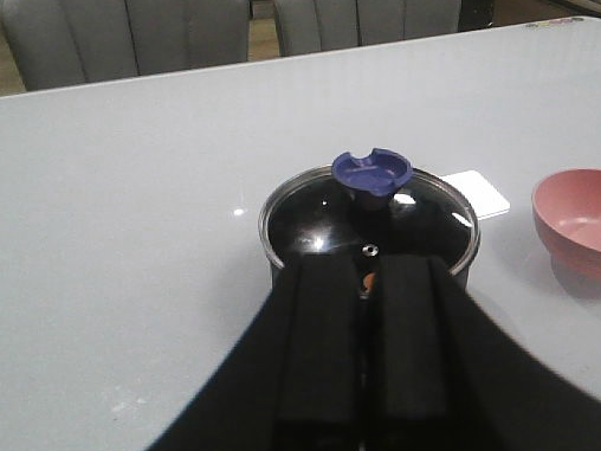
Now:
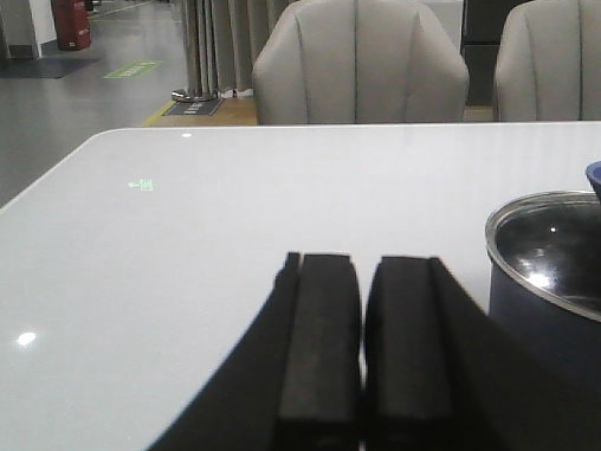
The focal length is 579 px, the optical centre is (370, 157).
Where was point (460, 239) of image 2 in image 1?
[249, 202]
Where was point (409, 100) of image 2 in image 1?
[190, 25]
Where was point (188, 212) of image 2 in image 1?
out of view
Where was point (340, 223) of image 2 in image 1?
[131, 205]
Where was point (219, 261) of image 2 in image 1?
[8, 274]
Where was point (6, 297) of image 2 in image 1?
out of view
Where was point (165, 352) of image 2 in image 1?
out of view
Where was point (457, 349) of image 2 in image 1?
on the gripper
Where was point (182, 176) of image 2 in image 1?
out of view
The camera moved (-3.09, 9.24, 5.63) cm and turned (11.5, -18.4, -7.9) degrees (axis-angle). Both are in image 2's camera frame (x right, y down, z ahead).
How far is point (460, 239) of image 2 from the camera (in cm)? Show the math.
In image 1: (249, 202)
Lens distortion: small
With the camera's turn undone = (249, 202) rotated by (-11.5, 18.4, 7.9) degrees = (423, 317)
Parallax in y = 317 - 239 = 78 px
Pixels from centre = 317 - 157 = 160 px
Depth = (focal length * move down - pixels from centre * move ahead) / parallax = (579 * 9.24 - 160 * 5.63) / 78 = (5349.96 - 900.8) / 78 = 4449.16 / 78 = 57.0 cm
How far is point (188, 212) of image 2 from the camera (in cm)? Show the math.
In image 1: out of view, so can't triangulate
Depth ~ 62.3 cm
